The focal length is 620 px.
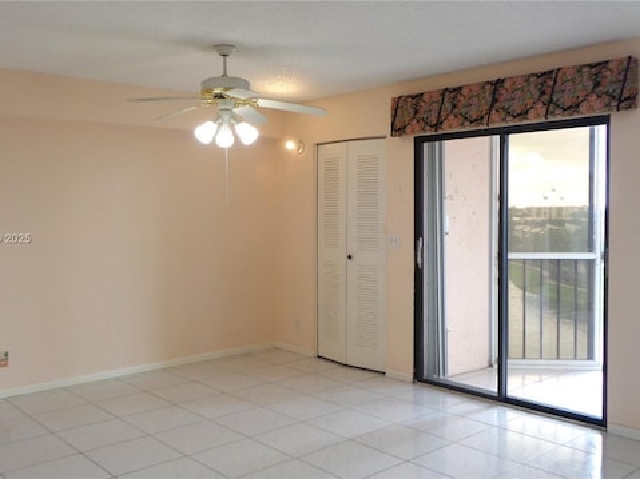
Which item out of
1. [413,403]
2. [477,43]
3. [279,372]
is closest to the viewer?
[477,43]

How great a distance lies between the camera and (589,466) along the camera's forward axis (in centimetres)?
343

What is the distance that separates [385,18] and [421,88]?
166cm

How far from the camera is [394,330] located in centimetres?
520

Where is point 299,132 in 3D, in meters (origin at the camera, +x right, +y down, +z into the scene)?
(-0.19, -1.02, 5.90)

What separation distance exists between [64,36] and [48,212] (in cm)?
167

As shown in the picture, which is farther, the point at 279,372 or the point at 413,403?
the point at 279,372

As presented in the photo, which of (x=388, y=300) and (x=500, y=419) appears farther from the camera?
(x=388, y=300)

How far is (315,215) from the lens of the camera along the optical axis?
5.85m

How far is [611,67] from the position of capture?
3792 millimetres

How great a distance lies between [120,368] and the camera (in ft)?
17.1

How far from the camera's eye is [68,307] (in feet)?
16.0

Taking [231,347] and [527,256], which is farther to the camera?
[231,347]

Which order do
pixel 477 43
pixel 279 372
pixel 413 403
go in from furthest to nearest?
pixel 279 372, pixel 413 403, pixel 477 43

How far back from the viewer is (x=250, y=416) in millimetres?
4195

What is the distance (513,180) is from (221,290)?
9.27 feet

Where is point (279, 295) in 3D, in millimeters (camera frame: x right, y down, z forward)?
(-411, 572, 6280)

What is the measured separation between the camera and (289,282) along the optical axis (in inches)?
242

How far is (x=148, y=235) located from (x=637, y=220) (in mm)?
3732

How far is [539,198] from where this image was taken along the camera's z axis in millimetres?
4946

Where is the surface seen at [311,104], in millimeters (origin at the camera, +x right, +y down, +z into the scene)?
(-78, -1259, 5762)

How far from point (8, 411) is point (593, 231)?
4508 mm

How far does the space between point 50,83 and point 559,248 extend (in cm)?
415
